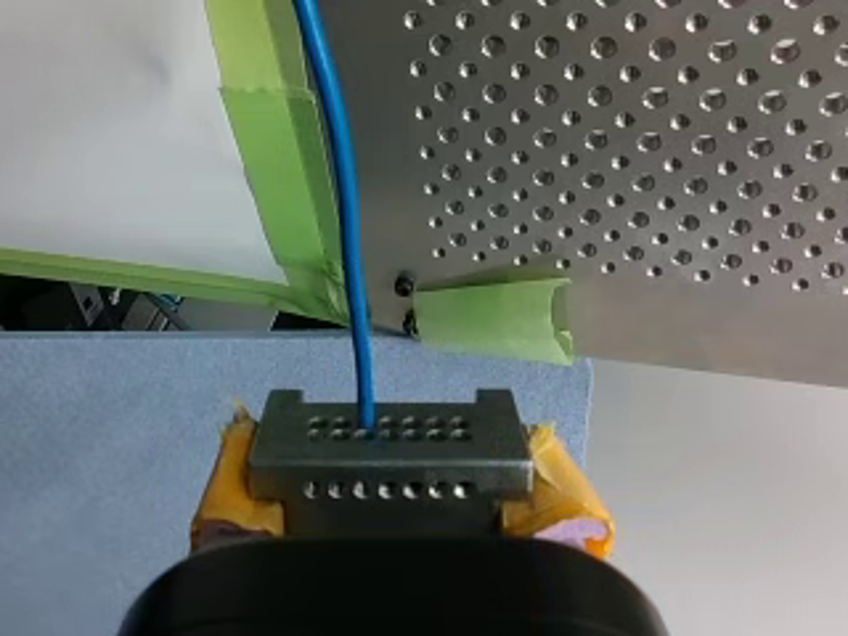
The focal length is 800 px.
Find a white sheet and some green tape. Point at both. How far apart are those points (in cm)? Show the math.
White sheet: pixel (46, 104), depth ~ 40.0 cm
Green tape: pixel (502, 319), depth ~ 40.0 cm
Difference in the image plane ~ 25.2 cm
Depth difference = 40.0 - 40.0 = 0.0 cm
Total distance = sqrt(difference in the image plane**2 + depth difference**2) = sqrt(25.2**2 + 0.0**2) = 25.2 cm
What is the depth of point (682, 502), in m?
0.722
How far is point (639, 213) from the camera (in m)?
0.346
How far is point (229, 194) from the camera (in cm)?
40.5
